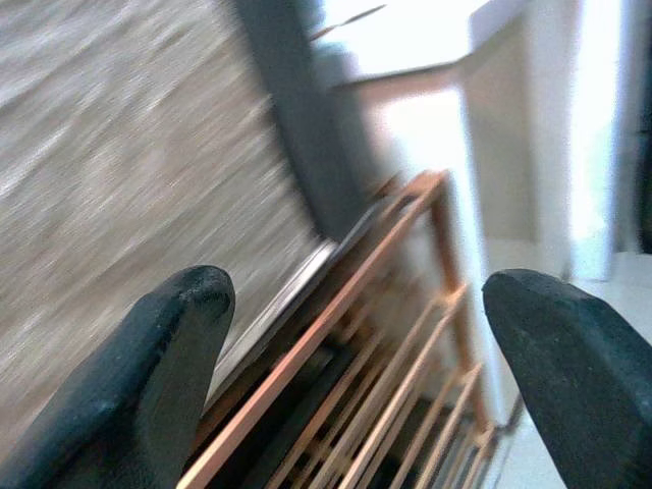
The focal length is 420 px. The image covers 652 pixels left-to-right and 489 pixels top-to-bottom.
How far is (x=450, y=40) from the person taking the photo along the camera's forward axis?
0.394 meters

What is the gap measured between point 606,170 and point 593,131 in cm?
9.0

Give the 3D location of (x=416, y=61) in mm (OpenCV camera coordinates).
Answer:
(89, -188, 425)

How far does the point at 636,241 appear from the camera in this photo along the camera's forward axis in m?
0.957

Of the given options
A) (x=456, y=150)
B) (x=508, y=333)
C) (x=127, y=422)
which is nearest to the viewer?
(x=127, y=422)

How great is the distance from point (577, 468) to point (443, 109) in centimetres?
41.8

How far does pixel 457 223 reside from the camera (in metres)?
0.517

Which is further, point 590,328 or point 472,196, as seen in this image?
point 472,196

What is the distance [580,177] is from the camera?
0.865m

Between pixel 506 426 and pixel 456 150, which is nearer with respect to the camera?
pixel 456 150

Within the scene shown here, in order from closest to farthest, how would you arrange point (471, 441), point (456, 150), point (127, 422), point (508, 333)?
point (127, 422)
point (508, 333)
point (456, 150)
point (471, 441)

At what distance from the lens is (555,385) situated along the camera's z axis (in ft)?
0.245

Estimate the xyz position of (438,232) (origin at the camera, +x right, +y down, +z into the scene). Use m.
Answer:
(0.141, -0.015, 0.537)

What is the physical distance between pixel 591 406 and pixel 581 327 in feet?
0.041

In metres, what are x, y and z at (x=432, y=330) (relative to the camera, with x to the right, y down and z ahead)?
(0.136, 0.114, 0.547)

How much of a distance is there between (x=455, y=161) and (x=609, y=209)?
63.9 centimetres

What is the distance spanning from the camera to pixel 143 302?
75 millimetres

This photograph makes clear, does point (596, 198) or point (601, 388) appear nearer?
point (601, 388)

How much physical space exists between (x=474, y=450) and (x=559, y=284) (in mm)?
797

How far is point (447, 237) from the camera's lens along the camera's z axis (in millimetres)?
539

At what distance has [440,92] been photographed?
0.430 metres

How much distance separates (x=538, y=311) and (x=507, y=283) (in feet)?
0.044

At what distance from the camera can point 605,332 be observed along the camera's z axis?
2.58 inches
